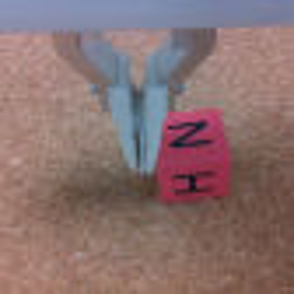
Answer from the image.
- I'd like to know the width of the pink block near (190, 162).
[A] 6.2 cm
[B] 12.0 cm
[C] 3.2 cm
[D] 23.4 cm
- [C] 3.2 cm
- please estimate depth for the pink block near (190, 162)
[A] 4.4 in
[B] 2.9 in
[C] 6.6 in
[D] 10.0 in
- [C] 6.6 in
